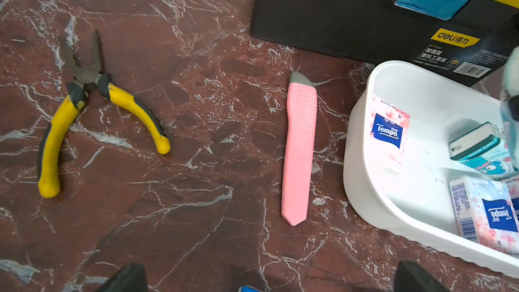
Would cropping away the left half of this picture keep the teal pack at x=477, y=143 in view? yes
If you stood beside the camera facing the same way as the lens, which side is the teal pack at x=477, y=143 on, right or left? right
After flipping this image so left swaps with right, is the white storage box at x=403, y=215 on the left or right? left
